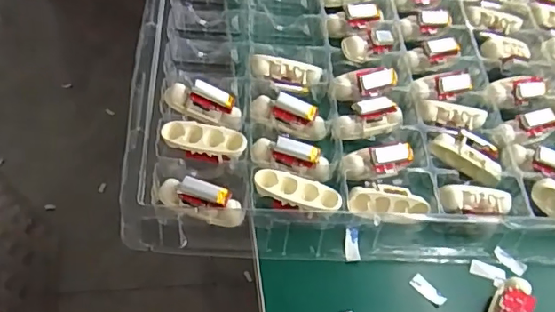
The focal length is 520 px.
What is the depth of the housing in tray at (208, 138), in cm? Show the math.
Endpoints: (160, 132), (246, 148)
Actual span ≈ 6.9 cm
Span in the image = √((246 − 160)² + (148 − 132)²) = 87 px
Distance from the camera = focal length × actual span / span in the image = 520 × 6.9 / 87 = 41.2 cm
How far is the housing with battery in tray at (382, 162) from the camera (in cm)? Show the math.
Endpoints: (341, 169), (413, 154)
Actual span ≈ 5.9 cm
Span in the image = √((413 − 341)² + (169 − 154)²) = 74 px
Distance from the camera = focal length × actual span / span in the image = 520 × 5.9 / 74 = 41.5 cm
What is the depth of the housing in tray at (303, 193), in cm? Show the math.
Endpoints: (253, 178), (341, 206)
Actual span ≈ 7.0 cm
Span in the image = √((341 − 253)² + (206 − 178)²) = 92 px
Distance from the camera = focal length × actual span / span in the image = 520 × 7.0 / 92 = 39.6 cm
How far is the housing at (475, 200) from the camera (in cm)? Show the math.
Endpoints: (439, 196), (511, 205)
Actual span ≈ 5.6 cm
Span in the image = √((511 − 439)² + (205 − 196)²) = 73 px
Distance from the camera = focal length × actual span / span in the image = 520 × 5.6 / 73 = 39.9 cm
